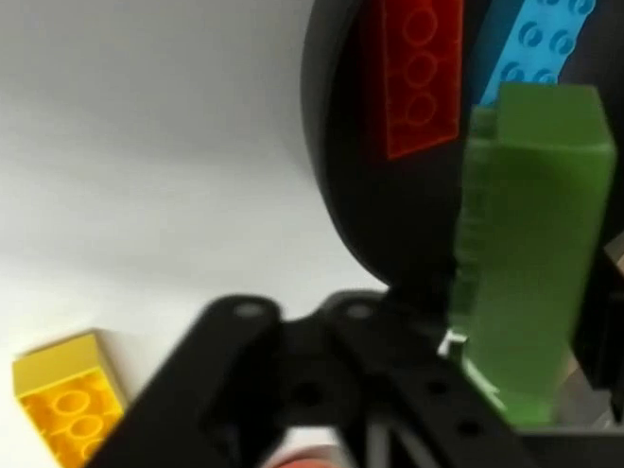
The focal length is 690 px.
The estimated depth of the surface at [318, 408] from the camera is 11 centimeters.
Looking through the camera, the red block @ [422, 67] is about 23 centimeters away.
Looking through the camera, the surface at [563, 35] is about 24 centimeters away.
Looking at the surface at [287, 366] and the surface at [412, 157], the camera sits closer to the surface at [287, 366].
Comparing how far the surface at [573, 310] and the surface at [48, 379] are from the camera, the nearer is the surface at [573, 310].
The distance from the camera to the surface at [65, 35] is 21 centimeters.
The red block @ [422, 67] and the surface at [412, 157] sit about 4 centimeters from each other.
